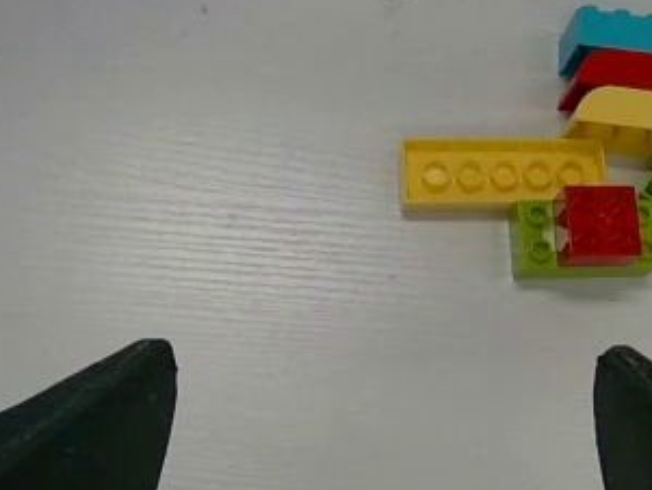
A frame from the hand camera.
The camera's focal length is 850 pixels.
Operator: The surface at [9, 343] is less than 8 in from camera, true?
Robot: nope
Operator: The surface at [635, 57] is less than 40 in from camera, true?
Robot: yep
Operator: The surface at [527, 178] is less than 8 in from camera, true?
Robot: nope
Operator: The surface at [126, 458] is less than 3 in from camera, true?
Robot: nope
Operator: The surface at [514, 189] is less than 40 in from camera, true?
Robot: yep
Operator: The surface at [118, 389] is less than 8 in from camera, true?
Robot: yep
